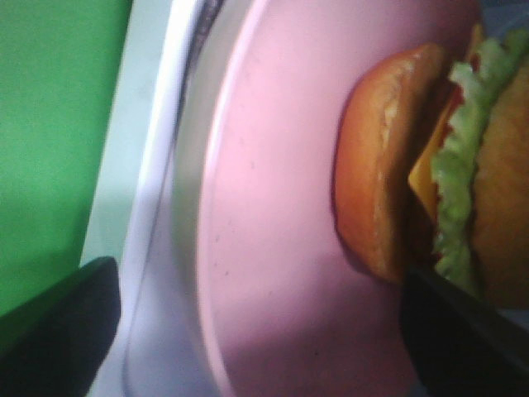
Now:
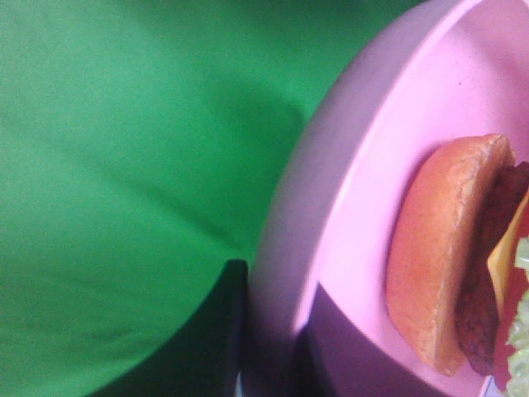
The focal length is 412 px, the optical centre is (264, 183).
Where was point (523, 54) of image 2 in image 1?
out of view
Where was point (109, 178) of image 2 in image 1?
out of view
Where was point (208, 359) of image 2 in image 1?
on the gripper
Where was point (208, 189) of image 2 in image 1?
out of view
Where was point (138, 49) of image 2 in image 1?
out of view
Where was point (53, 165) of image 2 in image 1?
out of view
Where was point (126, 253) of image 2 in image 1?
out of view
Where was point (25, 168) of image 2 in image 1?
out of view
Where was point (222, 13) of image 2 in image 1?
out of view
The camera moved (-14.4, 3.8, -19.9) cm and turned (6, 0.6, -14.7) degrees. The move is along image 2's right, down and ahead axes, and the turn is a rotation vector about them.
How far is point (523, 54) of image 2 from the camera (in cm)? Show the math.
Same point in image 1: out of view, so can't triangulate
Depth by eye ~ 15.5 cm
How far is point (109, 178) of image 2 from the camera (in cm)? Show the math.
Same point in image 1: out of view, so can't triangulate
Depth by eye ~ 20.9 cm
